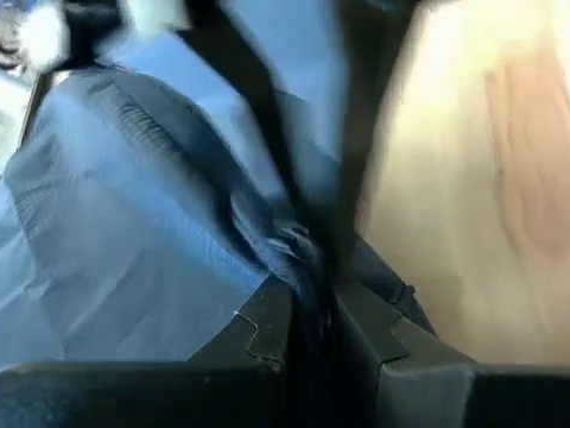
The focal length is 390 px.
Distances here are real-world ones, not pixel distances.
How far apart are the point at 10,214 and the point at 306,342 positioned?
18.2 centimetres

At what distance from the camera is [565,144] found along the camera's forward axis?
0.514 ft

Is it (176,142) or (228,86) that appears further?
(176,142)

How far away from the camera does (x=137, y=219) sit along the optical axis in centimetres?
15.4

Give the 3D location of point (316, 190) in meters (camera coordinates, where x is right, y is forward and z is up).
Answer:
(0.008, 0.097, 0.006)

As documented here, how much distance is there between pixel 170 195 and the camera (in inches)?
5.52

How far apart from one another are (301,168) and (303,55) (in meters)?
0.027

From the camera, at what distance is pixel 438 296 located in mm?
168

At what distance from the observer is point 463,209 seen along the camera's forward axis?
172 millimetres

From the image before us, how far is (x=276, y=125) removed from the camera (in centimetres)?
10.2

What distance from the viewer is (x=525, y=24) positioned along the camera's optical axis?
0.179m

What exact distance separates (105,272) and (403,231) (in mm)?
136

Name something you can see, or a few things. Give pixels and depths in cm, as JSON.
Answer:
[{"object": "dark strap", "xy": [258, 95], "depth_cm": 10.2}]

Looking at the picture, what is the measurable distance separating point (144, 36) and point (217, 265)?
74 millimetres

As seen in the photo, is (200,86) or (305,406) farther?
(200,86)

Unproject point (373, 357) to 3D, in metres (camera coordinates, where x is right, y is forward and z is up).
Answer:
(0.015, 0.065, -0.024)

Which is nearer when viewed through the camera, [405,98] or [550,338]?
[550,338]

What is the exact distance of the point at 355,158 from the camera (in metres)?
0.095
